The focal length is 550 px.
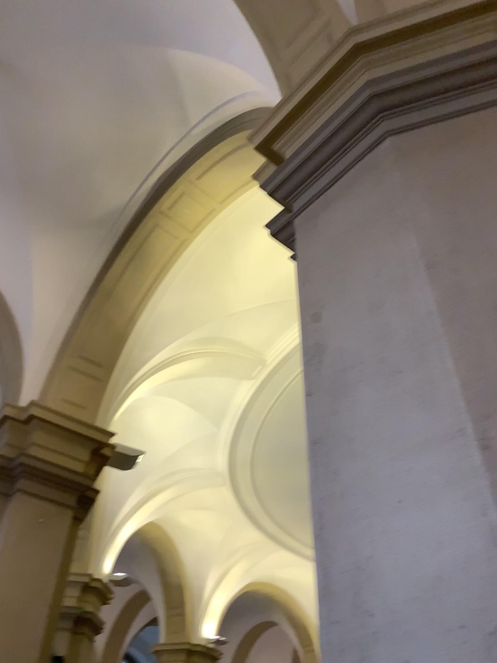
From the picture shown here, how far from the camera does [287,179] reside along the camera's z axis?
272cm

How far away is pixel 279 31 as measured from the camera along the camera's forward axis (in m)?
3.42

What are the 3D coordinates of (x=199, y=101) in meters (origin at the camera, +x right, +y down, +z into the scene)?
(-0.43, -1.96, 4.73)

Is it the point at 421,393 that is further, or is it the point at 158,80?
the point at 158,80

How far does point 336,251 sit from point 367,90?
805mm

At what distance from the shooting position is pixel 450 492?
1322 millimetres

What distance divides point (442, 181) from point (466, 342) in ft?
2.46

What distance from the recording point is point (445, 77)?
7.59 ft

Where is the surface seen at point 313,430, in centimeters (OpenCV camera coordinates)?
(21, 33, 182)

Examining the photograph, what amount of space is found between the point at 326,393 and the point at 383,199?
0.80m

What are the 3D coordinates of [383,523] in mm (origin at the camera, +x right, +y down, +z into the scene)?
(346, 501, 1432)

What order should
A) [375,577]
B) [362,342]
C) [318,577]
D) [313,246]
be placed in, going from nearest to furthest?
[375,577]
[318,577]
[362,342]
[313,246]

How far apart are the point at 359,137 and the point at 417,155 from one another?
0.36m

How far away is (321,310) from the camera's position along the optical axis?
210 centimetres

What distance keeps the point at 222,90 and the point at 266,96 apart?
0.63 metres

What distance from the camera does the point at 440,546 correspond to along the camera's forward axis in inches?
50.3

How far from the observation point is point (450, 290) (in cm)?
166

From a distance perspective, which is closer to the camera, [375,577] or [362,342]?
[375,577]

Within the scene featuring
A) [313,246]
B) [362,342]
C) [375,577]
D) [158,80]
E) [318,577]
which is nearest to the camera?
[375,577]

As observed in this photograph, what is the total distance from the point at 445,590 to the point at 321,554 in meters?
0.41

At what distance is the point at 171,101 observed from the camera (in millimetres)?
4863

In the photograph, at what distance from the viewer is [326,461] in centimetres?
172
